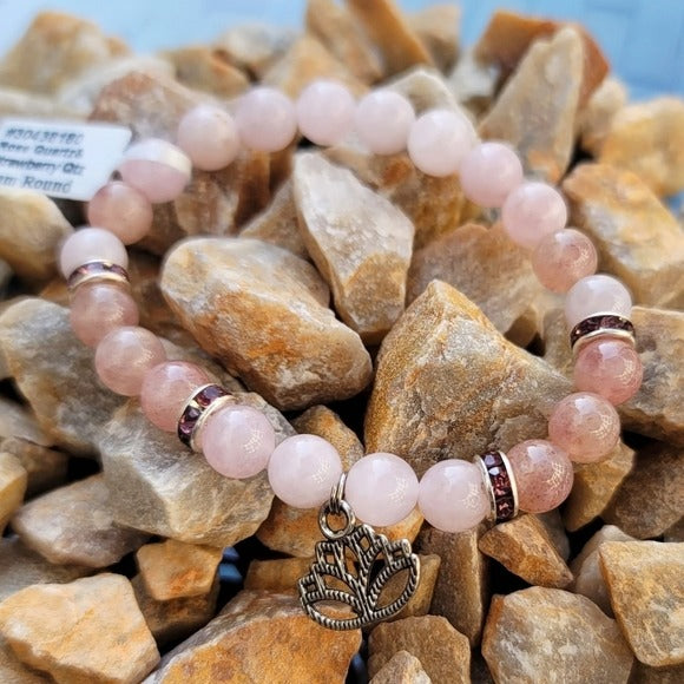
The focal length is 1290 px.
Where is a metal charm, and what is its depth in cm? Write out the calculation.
Location: (355, 570)
Endpoints: (342, 475), (363, 625)
Apparent size = √((363 - 342)² + (625 - 475)²) = 151 px
Actual size ≈ 1.6 cm
Depth = focal length · actual size / apparent size = 1290 · 1.6 / 151 = 13.7 cm
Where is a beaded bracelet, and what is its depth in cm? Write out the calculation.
Location: (310, 454)
Endpoints: (103, 190), (570, 473)
Apparent size = √((570 - 103)² + (473 - 190)²) = 546 px
Actual size ≈ 6.3 cm
Depth = focal length · actual size / apparent size = 1290 · 6.3 / 546 = 14.9 cm
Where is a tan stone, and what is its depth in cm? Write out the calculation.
Location: (260, 638)
Endpoints: (163, 659), (359, 638)
Apparent size = √((359 - 163)² + (659 - 638)²) = 197 px
Actual size ≈ 2.1 cm
Depth = focal length · actual size / apparent size = 1290 · 2.1 / 197 = 13.8 cm
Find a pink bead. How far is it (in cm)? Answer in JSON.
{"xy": [381, 488], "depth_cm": 14.0}
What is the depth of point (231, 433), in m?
0.140
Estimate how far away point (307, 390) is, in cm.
15.2
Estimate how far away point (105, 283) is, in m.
0.160
